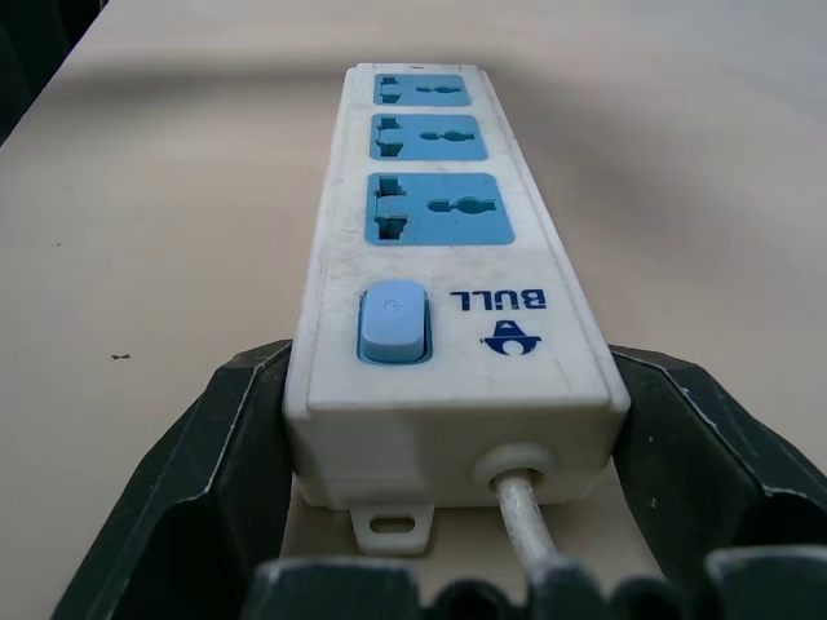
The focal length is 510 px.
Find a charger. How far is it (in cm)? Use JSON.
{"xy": [455, 380], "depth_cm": 7.8}
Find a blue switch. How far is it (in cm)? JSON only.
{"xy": [394, 304], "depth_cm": 8.5}
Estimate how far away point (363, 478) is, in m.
0.085
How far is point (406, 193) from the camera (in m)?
0.122
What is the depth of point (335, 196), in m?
0.121
